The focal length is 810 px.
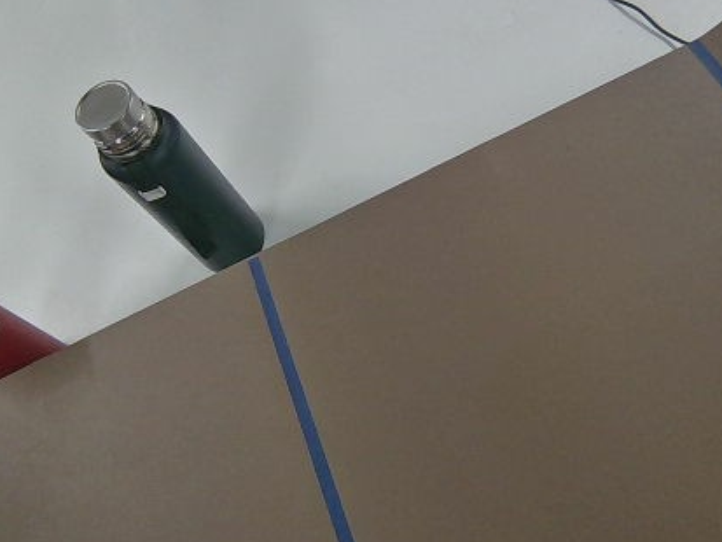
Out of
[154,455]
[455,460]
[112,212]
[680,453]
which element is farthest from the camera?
[112,212]

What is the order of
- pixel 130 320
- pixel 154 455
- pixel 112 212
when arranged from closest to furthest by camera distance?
1. pixel 154 455
2. pixel 130 320
3. pixel 112 212

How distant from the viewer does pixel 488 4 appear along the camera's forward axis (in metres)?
0.856

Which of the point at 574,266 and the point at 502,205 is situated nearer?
the point at 574,266

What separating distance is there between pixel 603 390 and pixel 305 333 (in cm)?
22.7

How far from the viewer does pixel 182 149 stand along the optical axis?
66.2 centimetres

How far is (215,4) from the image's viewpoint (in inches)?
38.66

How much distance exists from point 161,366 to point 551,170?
0.344 metres

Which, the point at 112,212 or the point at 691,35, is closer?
the point at 691,35

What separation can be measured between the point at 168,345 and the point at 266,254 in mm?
106

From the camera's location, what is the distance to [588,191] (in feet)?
2.004

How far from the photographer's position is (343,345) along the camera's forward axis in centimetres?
61.7

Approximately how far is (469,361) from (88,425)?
0.303 meters

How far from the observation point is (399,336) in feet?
1.990

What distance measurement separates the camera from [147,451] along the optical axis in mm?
628

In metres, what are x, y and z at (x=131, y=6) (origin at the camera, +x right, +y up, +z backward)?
(-0.285, 0.331, -1.026)

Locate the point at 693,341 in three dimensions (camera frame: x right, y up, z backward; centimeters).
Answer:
(22.4, -4.8, -53.8)

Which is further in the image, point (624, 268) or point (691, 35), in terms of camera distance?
point (691, 35)

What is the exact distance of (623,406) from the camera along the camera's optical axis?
0.535 metres

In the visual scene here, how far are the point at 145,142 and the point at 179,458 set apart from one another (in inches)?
9.47

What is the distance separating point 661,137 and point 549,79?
0.203 metres

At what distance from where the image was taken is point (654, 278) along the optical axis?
56.5 centimetres

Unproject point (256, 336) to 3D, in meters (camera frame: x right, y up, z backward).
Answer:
(-0.081, -0.051, -0.643)
